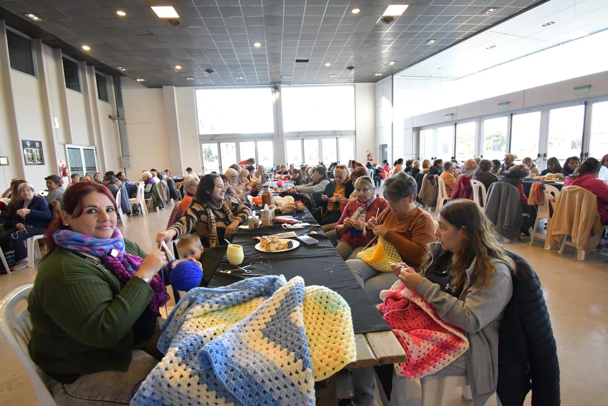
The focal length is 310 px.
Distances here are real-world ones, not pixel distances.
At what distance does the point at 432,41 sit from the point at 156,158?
11.3 meters

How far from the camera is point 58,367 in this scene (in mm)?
1085

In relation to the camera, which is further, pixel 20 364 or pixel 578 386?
pixel 20 364

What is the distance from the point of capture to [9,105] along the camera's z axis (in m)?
7.44

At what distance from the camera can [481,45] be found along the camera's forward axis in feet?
29.1

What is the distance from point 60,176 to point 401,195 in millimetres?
10345

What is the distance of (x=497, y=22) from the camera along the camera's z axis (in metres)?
7.53

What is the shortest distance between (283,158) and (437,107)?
670cm

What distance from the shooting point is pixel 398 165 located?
8148 millimetres

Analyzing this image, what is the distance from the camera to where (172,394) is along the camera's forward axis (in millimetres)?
800

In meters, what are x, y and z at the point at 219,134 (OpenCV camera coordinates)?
(-3.84, -3.12, 14.17)

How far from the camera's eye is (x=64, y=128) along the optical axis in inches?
374

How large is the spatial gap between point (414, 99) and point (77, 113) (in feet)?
39.9

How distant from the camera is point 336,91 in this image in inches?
558

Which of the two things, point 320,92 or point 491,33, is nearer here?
point 491,33

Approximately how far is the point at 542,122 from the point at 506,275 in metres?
8.98

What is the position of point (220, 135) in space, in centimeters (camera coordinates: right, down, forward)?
(-378, -304, 1415)

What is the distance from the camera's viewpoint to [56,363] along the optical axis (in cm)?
108

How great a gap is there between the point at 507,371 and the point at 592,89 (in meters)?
8.24

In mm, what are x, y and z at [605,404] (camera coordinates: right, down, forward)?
(1566, 1046, 1621)

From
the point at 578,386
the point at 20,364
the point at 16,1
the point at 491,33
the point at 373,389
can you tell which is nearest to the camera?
the point at 373,389

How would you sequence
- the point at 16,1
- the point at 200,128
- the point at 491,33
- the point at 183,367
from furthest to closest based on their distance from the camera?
1. the point at 200,128
2. the point at 491,33
3. the point at 16,1
4. the point at 183,367
